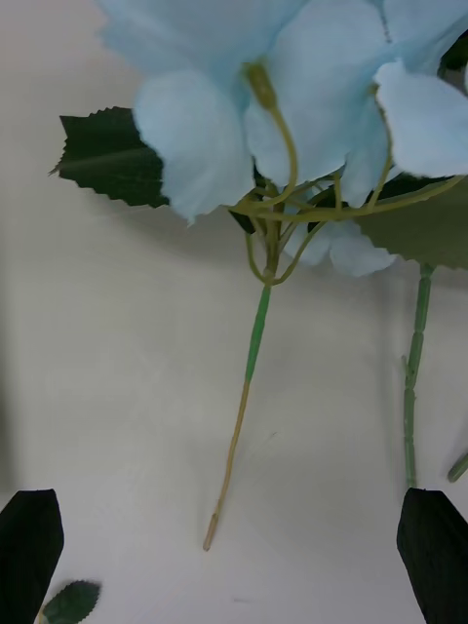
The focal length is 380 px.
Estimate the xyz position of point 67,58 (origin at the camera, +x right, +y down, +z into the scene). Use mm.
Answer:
(-77, -119, 176)

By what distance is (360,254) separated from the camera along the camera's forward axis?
7.63 inches

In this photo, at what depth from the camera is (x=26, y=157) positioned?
19.0 centimetres

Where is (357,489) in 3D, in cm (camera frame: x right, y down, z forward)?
(7.9, 11.3, 24.1)

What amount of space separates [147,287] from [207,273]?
3.3 cm

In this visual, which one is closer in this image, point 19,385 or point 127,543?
point 19,385

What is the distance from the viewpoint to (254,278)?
203 millimetres

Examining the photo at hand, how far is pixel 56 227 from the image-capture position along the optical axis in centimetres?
20.0

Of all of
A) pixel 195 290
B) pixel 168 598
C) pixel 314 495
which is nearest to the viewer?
pixel 195 290

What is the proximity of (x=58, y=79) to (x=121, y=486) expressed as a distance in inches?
9.20

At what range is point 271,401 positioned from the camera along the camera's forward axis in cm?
22.4

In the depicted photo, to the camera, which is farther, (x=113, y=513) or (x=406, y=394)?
(x=113, y=513)

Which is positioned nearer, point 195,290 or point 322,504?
point 195,290

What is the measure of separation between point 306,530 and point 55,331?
20.5cm

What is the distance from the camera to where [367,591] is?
0.870 ft

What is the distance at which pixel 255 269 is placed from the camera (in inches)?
7.96

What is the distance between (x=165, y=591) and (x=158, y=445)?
4.90 inches

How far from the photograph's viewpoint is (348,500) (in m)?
0.243

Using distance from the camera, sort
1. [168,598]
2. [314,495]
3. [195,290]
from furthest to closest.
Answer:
1. [168,598]
2. [314,495]
3. [195,290]

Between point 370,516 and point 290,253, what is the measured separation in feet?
0.592

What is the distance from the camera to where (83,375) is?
224 millimetres

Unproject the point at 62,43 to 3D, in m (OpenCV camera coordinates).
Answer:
(-0.078, -0.125, 0.175)

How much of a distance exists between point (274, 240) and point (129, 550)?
0.233m
